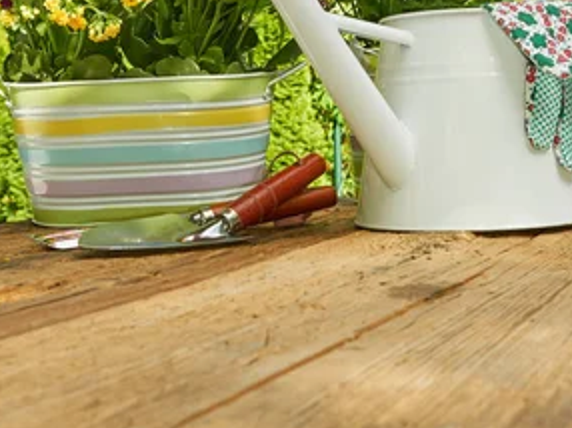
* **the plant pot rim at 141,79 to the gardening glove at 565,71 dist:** 0.38 m.
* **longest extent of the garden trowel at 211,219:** 0.26 m.
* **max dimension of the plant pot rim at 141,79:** 0.25 m.
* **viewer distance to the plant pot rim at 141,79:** 1.58 m.
